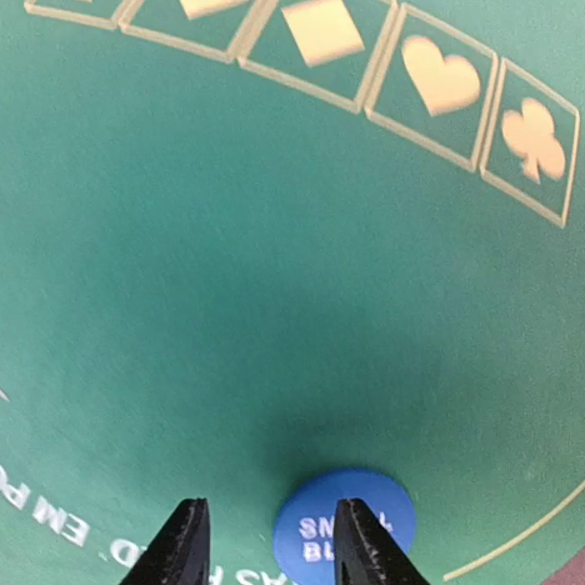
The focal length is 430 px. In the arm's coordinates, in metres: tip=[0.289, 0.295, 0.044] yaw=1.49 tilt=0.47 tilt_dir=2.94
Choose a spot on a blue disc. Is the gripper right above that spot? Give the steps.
Blue disc: at (304, 525)
Going straight down, the gripper lands at: (265, 476)
Gap right in the picture ≈ 0.012 m
Gap up in the picture ≈ -0.017 m
Picture right, in the arm's axes = (cos(yaw), sin(yaw)) = (cos(1.49), sin(1.49)) = (0.081, 0.997)
Picture up, in the arm's axes = (-sin(yaw), cos(yaw)) = (-0.997, 0.081)
Move = gap right × picture right + gap up × picture up = 0.012 × (0.081, 0.997) + (-0.017) × (-0.997, 0.081) = (0.018, 0.011) m
Goal = tip + move = (0.289, 0.295) + (0.018, 0.011) = (0.307, 0.306) m
Distance to move = √(0.018² + 0.011²) = 0.021 m
Lined up (within 0.02 m)? 0.021 ≥ 0.02, so no
